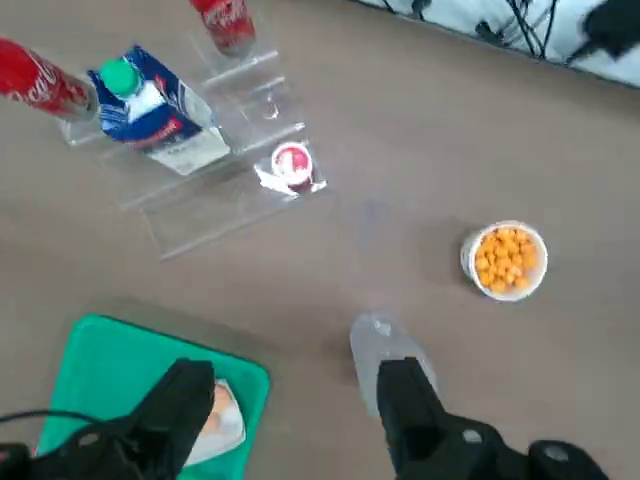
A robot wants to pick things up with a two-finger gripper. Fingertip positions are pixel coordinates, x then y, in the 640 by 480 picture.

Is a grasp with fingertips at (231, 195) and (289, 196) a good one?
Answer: No

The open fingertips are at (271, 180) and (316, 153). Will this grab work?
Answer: Yes

